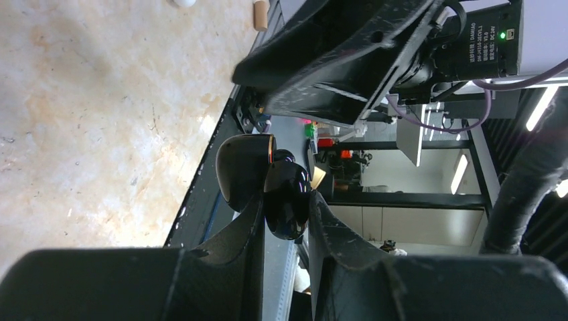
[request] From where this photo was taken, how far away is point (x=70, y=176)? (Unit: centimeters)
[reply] 21.6 cm
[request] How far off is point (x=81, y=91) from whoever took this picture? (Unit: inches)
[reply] 8.8 in
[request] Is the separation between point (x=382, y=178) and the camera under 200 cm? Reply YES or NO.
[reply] NO
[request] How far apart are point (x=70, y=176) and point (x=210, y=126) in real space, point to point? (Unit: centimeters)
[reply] 21.4 cm
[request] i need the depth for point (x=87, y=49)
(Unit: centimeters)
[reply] 22.9 cm
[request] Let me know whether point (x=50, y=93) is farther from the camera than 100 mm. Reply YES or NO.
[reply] YES
